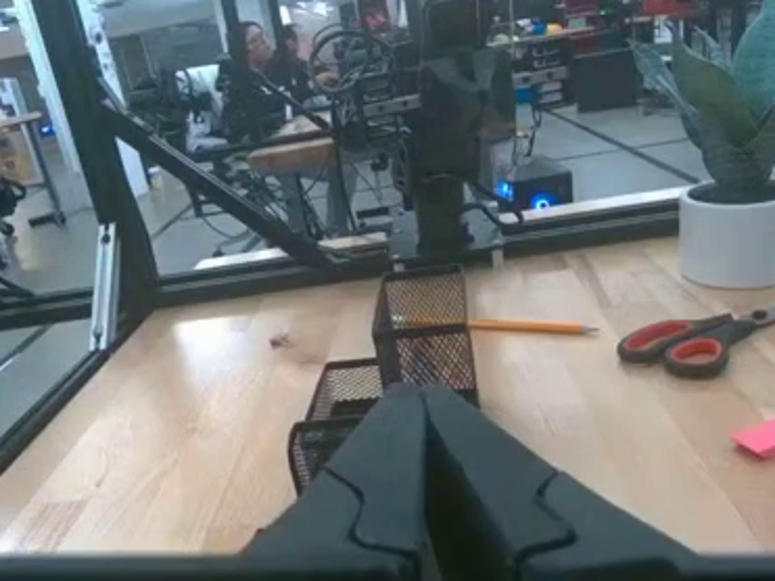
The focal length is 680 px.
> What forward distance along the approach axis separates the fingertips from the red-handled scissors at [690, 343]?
Measured along the approach axis, the fingertips are short of the red-handled scissors at [690, 343] by 35.0 centimetres.
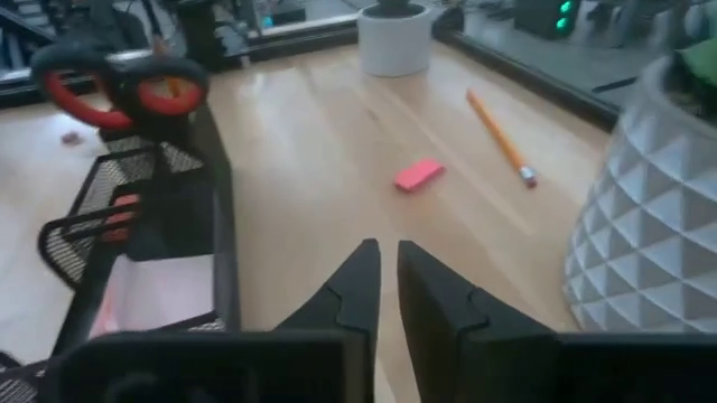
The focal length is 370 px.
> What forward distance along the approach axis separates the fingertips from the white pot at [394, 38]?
Measured along the approach axis, the fingertips are short of the white pot at [394, 38] by 40.8 centimetres.
